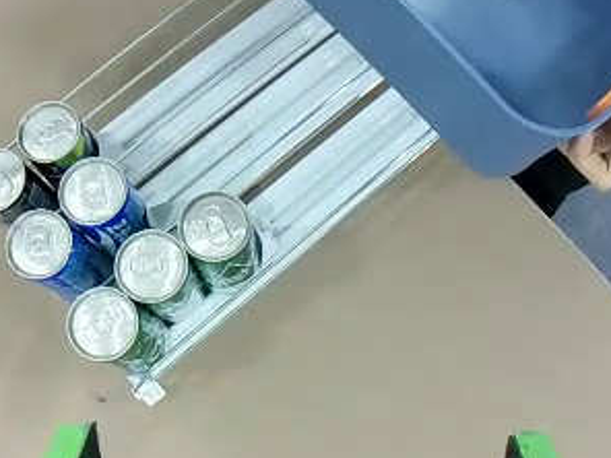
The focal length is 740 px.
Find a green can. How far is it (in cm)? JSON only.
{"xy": [219, 236], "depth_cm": 51.4}
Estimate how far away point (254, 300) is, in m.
0.647
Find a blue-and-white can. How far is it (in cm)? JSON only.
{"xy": [100, 201], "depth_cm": 52.2}
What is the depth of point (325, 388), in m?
0.629
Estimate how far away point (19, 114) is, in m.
0.693
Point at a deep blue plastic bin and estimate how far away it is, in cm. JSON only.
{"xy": [504, 46], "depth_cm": 45.9}
